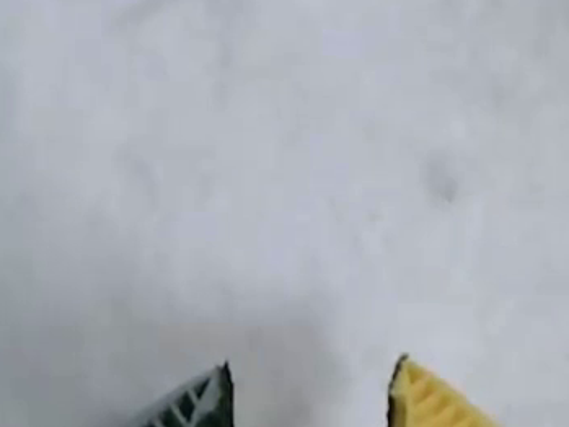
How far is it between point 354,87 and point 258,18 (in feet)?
0.086

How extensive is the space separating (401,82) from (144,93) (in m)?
0.056

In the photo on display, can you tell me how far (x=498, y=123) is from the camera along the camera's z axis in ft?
0.529

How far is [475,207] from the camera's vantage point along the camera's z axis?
0.158m

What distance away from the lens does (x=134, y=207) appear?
0.155 meters

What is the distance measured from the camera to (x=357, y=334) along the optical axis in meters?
0.151

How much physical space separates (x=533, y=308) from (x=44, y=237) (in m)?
0.103

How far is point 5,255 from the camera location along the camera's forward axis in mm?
153

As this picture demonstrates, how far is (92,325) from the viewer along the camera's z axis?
150mm

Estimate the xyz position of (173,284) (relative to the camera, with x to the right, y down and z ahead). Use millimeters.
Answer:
(-23, 15, 152)

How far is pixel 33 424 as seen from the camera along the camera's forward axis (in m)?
0.146

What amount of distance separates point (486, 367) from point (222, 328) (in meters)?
0.055

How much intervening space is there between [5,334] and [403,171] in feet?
0.294

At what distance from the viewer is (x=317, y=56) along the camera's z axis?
16.3 centimetres

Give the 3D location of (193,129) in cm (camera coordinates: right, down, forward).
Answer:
(-2.0, -1.8, 15.9)

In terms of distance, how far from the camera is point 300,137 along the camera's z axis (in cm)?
16.0

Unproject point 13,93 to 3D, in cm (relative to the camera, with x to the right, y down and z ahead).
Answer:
(-5.8, -2.6, 16.0)

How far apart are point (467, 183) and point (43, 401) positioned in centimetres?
9.9
